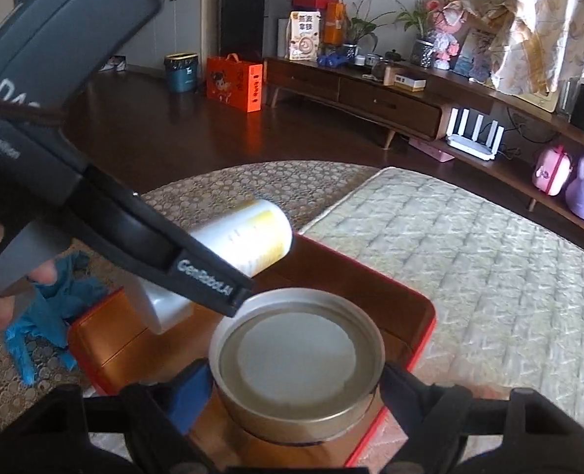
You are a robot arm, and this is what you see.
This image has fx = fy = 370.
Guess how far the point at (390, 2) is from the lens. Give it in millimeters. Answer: 1704
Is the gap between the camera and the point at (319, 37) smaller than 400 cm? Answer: yes
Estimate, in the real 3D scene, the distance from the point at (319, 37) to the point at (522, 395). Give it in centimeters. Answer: 231.9
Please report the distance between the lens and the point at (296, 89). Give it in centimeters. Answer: 203.9
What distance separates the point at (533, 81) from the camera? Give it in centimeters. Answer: 128.8
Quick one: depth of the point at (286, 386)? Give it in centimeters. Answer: 12.5
